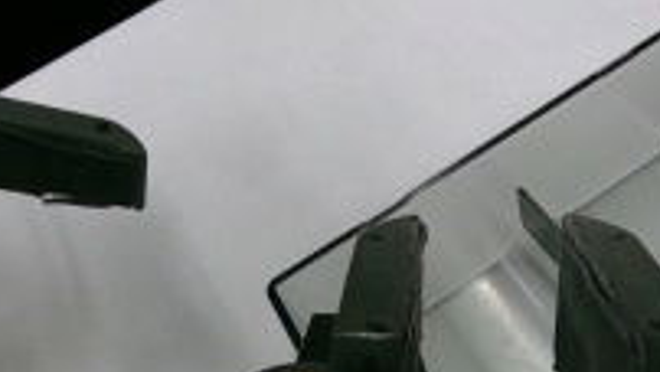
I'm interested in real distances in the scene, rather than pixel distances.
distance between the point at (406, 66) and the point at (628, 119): 90 millimetres
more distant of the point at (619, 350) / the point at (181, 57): the point at (181, 57)
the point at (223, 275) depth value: 216 millimetres
